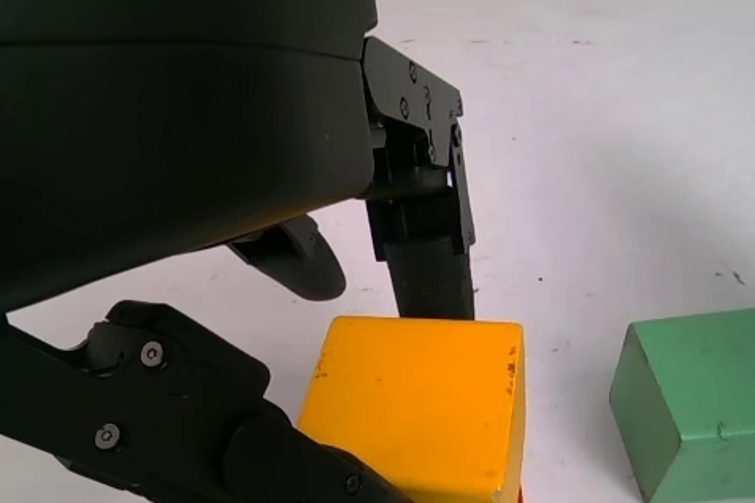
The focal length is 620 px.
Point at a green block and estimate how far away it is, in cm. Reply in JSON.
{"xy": [720, 394], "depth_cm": 19.8}
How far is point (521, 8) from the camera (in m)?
0.45
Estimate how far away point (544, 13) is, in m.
0.44
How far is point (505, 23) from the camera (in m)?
0.44
